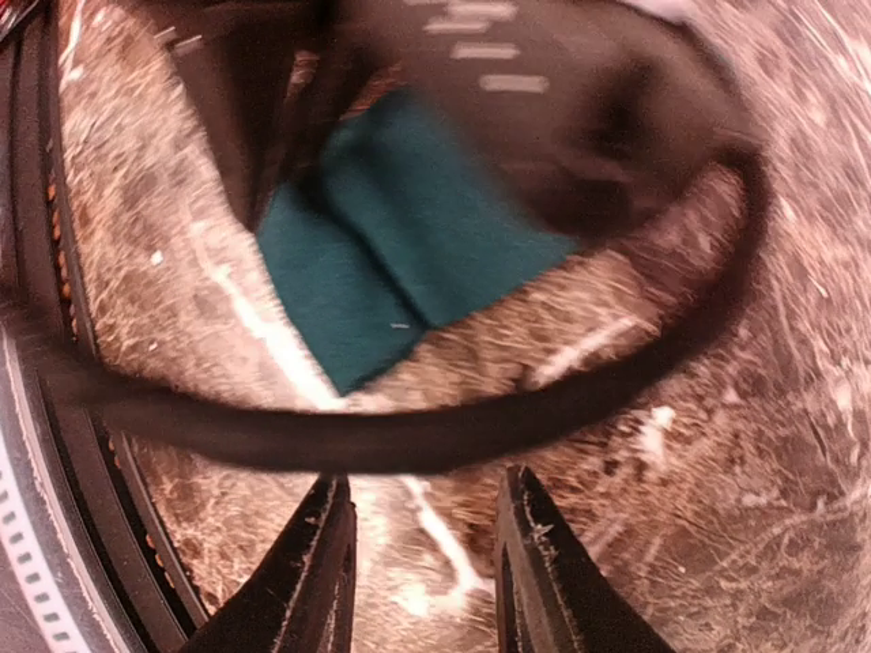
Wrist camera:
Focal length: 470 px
Input: teleop check: sideways distance from claw to the dark teal-green fabric sock?
Output: left: 0.4 cm
Input: how far is the dark teal-green fabric sock in front of gripper along the direction its pointing
Options: 0.8 cm | 3.6 cm | 7.7 cm | 1.7 cm
Output: 7.7 cm
